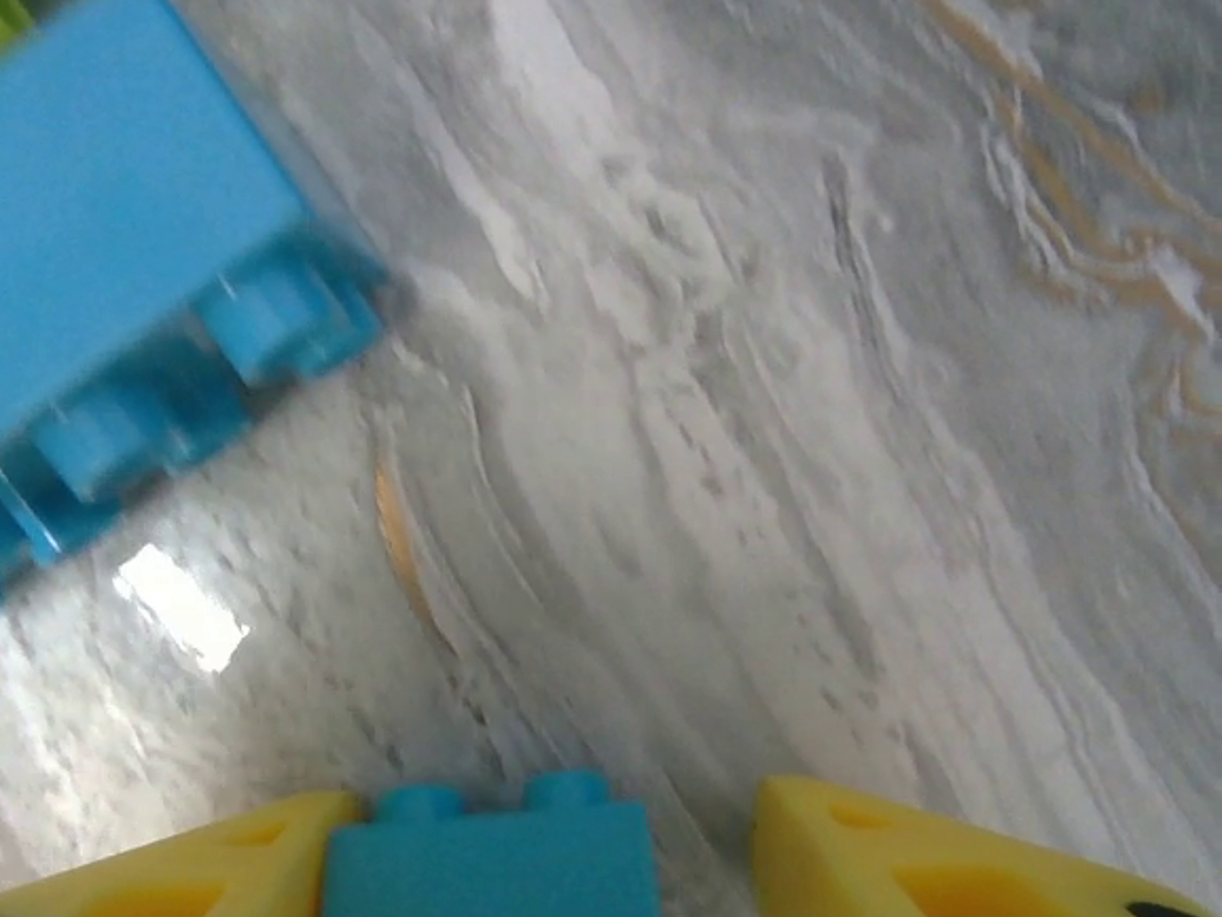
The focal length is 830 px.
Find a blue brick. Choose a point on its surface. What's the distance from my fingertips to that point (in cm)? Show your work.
Where the fingertips would meet: pixel (556, 822), depth ~ 9.3 cm
Blue brick: pixel (513, 911), depth ~ 7.4 cm
Ahead = object depth - fingertip depth = 7.4 - 9.3 = -1.9 cm
Right of the fingertips ~ -0.4 cm
Down from the fingertips ~ 0.1 cm
Straight-line distance = sqrt(ahead**2 + right**2 + down**2) = sqrt((-1.9)**2 + (-0.4)**2 + 0.1**2) = 1.9 cm
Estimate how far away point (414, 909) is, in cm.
7.4
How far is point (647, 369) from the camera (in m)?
0.09
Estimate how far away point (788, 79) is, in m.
0.08
